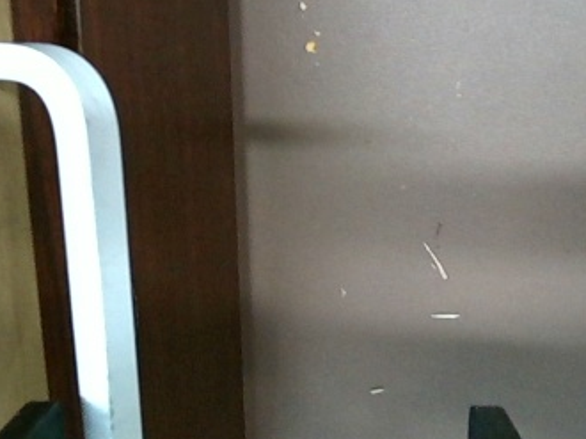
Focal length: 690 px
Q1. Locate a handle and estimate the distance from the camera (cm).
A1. <103, 295>, 14.5 cm

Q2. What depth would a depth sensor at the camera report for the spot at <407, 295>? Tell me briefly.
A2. Seen from the camera, the spot at <407, 295> lies at a depth of 29.1 cm.

